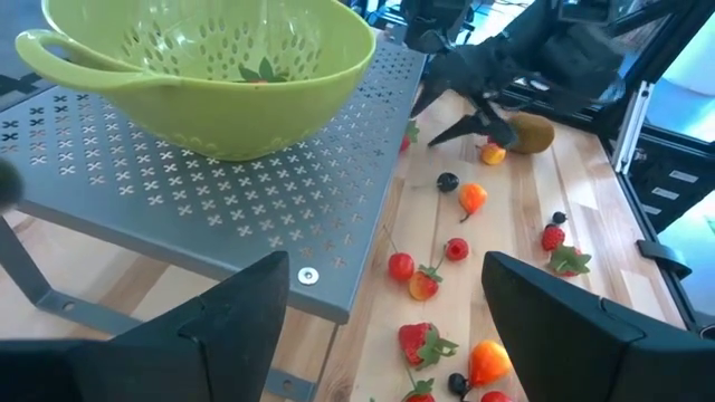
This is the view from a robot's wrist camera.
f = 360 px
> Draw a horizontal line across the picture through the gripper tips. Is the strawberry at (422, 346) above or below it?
below
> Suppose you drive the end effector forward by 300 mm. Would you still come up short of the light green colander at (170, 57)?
no
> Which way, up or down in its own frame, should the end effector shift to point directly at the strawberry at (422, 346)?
down
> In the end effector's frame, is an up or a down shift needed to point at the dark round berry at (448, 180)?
down
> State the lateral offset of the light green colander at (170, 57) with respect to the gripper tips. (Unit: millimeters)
left by 126
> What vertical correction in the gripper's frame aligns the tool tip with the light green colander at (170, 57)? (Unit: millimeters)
up by 65
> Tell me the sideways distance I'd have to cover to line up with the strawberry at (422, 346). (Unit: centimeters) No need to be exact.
right by 4
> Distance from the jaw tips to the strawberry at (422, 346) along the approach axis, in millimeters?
130
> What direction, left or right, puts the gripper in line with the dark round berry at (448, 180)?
right
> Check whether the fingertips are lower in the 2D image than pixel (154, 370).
no
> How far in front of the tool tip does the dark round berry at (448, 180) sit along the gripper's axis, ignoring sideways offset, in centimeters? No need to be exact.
33
